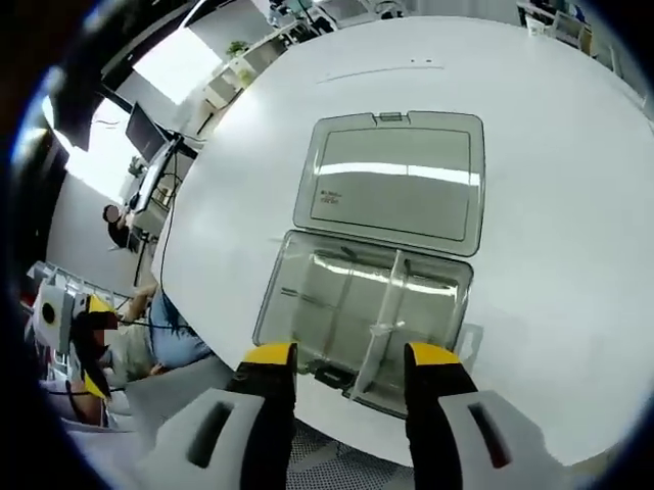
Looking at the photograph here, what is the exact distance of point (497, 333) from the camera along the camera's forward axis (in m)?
0.138

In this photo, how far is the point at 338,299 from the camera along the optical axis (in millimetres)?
208

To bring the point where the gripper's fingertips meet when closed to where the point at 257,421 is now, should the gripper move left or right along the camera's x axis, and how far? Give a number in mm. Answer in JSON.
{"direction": "left", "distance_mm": 36}

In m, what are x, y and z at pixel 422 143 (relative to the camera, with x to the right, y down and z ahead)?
(0.067, -0.089, 0.158)

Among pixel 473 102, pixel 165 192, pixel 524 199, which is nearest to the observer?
pixel 524 199

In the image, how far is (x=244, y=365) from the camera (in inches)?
2.97

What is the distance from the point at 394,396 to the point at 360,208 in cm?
17.2

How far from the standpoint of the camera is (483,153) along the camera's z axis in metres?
0.131

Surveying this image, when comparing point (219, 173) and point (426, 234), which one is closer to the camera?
point (426, 234)

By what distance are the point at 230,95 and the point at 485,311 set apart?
204.69 inches

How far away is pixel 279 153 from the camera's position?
13.27 inches

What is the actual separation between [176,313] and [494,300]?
120.2 centimetres

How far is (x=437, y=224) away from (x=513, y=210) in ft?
0.322

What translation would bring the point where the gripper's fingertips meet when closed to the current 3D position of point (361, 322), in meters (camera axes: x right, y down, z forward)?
(0.005, 0.013, 0.064)

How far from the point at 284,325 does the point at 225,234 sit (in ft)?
0.689

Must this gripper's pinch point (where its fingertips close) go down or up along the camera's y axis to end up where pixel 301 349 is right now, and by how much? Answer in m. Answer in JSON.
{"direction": "down", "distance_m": 0.051}

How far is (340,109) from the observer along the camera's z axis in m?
0.315

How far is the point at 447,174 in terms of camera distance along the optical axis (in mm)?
150

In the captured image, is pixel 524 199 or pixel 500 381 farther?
pixel 524 199

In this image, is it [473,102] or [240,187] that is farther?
[240,187]

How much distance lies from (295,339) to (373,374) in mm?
94

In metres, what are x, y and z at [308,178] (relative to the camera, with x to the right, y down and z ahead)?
(-0.036, -0.072, 0.208)

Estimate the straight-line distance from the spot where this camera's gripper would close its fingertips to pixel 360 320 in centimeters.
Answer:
6.6

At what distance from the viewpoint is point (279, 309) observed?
20.2cm

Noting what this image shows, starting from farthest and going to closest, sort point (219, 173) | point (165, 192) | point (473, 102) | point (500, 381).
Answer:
point (165, 192) > point (219, 173) > point (473, 102) > point (500, 381)

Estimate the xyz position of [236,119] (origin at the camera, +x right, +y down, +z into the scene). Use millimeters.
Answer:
(-337, -409, 529)

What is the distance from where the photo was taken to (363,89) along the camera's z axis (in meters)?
0.315
